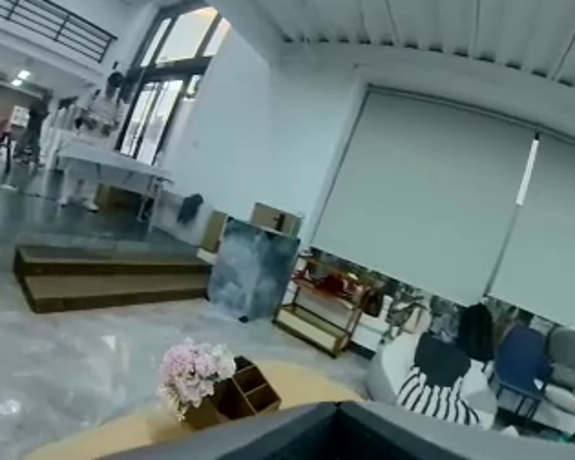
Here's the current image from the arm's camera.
<question>More than 0.66m between the camera and the flowers at (x=192, y=375)?
(1) Yes
(2) No</question>
<answer>2</answer>
<question>Looking at this photo, what's the depth of the point at (x=269, y=333)?
(1) 3.24m
(2) 2.16m</question>
<answer>2</answer>
<question>how far the point at (x=433, y=365) from the flowers at (x=192, y=375)
(1) 1.07m
(2) 1.80m</question>
<answer>2</answer>
<question>In this picture, how far from the camera is the point at (x=196, y=424)?
(1) 0.96m
(2) 0.51m</question>
<answer>2</answer>
